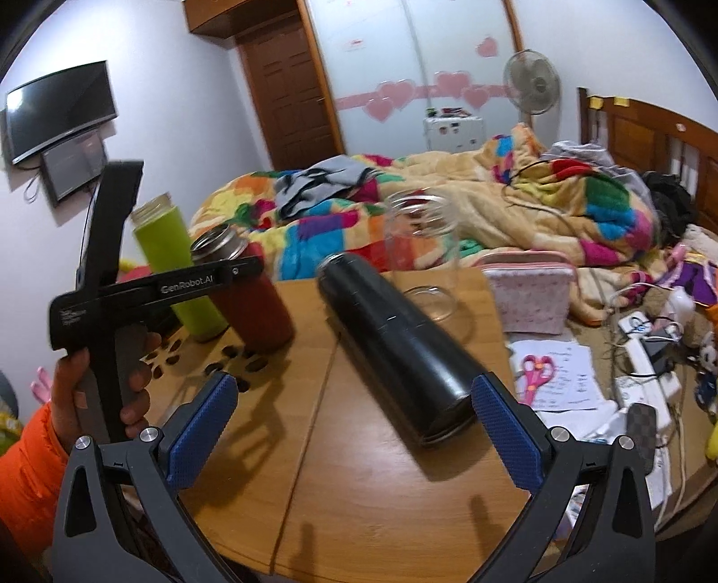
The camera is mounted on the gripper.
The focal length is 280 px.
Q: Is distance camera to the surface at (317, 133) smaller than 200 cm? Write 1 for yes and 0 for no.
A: 0
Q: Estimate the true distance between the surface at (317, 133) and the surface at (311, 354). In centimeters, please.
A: Around 274.7 cm.
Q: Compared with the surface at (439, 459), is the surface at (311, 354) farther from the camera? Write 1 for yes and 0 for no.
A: 1
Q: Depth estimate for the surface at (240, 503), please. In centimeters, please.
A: Depth: 15.1 cm.
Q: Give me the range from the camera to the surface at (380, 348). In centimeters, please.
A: Roughly 18.6 cm from the viewpoint.
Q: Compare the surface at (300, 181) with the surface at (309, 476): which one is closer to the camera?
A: It looks like the surface at (309, 476) is nearer.
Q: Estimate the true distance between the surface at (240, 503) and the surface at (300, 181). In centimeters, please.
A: About 83.6 cm apart.
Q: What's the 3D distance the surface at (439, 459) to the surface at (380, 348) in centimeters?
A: Roughly 9.1 cm.
